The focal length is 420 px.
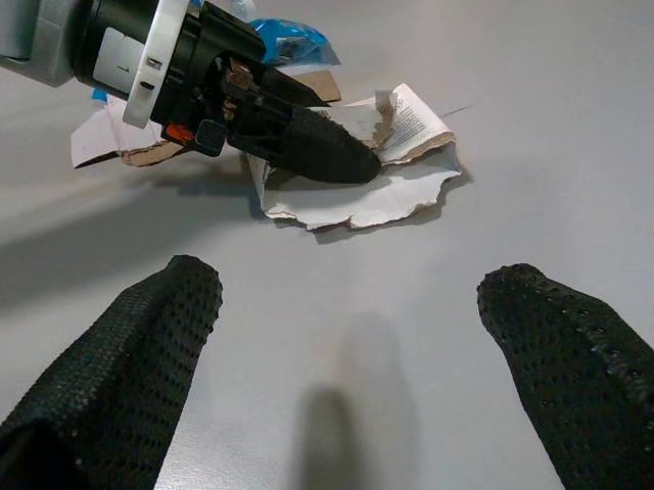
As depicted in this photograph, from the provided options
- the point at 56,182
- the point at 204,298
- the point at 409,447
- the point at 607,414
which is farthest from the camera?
the point at 56,182

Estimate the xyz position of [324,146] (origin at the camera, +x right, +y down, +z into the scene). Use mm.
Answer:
(0, -51, 218)

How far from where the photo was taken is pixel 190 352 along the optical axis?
0.085m

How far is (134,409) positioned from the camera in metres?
0.064

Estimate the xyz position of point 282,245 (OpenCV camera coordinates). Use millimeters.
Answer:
(-23, 1, 219)

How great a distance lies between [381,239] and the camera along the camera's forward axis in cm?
21.4

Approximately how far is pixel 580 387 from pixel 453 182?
0.183 m

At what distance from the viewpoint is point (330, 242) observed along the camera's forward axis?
216mm

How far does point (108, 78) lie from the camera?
19.5 centimetres

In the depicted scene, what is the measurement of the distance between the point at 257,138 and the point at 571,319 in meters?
0.172

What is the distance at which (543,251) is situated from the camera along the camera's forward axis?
195 mm

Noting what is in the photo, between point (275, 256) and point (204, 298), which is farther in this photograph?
point (275, 256)

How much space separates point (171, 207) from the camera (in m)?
0.251

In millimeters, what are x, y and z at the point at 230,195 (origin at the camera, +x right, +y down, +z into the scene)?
(-58, -29, 252)

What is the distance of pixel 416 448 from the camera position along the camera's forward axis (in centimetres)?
14.4

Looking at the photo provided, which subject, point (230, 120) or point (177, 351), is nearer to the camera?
point (177, 351)

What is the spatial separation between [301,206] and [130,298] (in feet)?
0.519

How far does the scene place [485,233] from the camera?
0.206m

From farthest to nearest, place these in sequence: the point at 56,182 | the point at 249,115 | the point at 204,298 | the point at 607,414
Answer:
the point at 56,182 > the point at 249,115 > the point at 204,298 > the point at 607,414

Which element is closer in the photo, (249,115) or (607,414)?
(607,414)

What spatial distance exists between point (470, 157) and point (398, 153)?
0.048 meters

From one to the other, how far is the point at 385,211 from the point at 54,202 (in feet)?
0.702

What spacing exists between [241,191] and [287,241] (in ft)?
0.179
